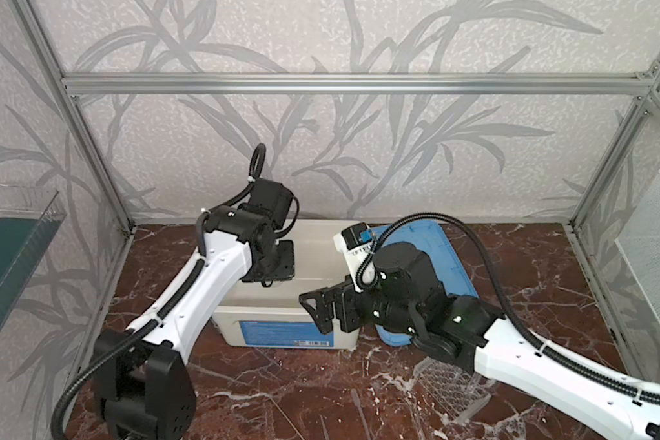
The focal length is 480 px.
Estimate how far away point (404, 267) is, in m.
0.56
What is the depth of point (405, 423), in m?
0.90
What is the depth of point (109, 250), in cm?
122.2
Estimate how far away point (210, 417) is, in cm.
90.8
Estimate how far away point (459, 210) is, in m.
1.25
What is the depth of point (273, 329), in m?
0.94
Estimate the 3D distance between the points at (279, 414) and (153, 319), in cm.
47.5
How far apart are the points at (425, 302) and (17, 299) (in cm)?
57.7
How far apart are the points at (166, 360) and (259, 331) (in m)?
0.47
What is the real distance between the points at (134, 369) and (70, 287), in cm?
59.4
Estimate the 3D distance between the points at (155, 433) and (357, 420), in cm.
47.8
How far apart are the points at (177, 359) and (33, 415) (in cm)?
61.9
